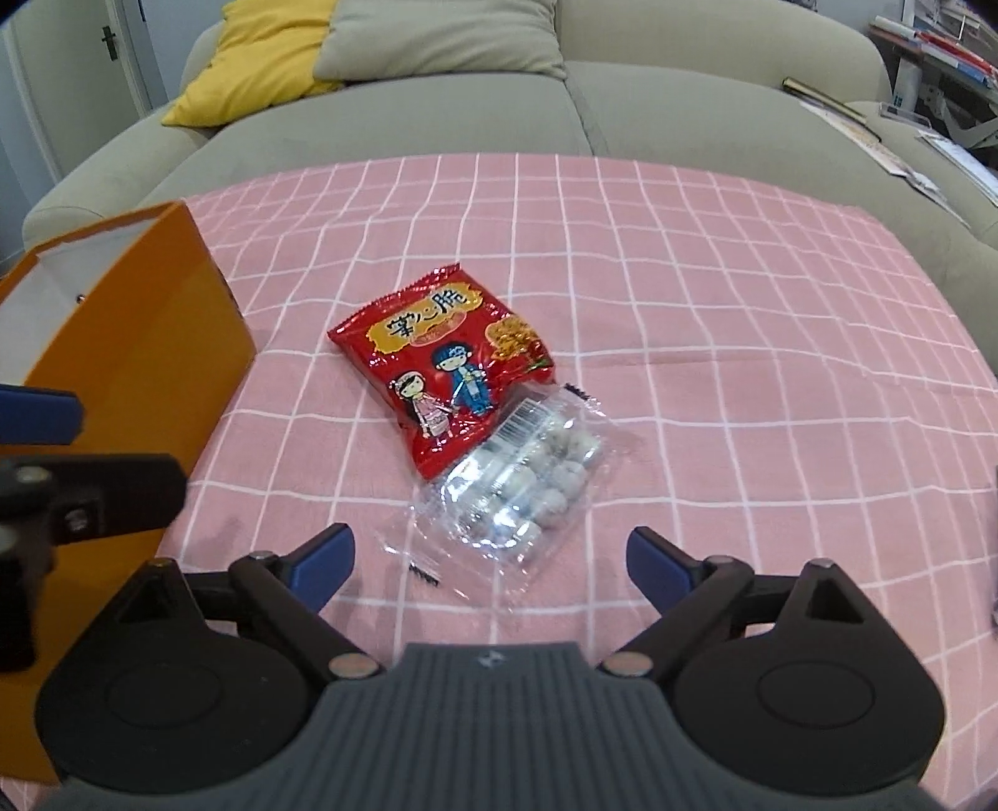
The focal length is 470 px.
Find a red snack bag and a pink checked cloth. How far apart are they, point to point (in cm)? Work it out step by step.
Red snack bag: pixel (438, 344), depth ≈ 22.3 cm
Pink checked cloth: pixel (809, 403), depth ≈ 21.5 cm
Difference in the image plane ≈ 20.2 cm
Depth difference = 22.3 − 21.5 = 0.8 cm
Total distance = √(difference in the image plane² + depth difference²) = √(20.2² + 0.8²) = 20.2 cm
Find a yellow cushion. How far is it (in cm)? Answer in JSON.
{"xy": [261, 63], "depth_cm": 61.3}
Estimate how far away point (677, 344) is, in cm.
24.5
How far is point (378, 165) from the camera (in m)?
0.42
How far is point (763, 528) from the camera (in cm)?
18.0
